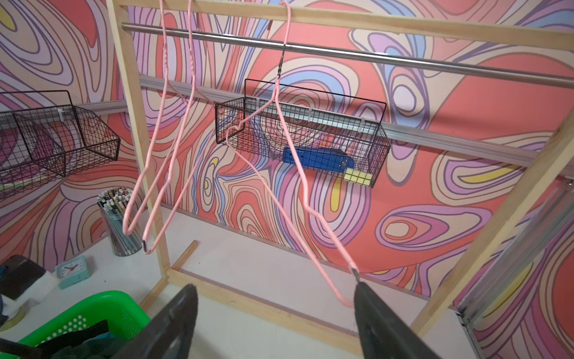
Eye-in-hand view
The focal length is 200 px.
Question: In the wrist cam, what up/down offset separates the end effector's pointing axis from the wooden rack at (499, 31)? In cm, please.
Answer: The wooden rack at (499, 31) is 12.1 cm up.

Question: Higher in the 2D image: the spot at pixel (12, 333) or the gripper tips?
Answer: In the 2D image, the gripper tips appear higher than the spot at pixel (12, 333).

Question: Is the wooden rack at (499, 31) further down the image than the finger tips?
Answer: No.

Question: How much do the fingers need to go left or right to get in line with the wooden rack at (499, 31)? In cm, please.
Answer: 21.8 cm right, approximately.

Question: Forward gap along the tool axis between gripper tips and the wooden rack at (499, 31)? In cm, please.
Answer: Looks like 18.3 cm.

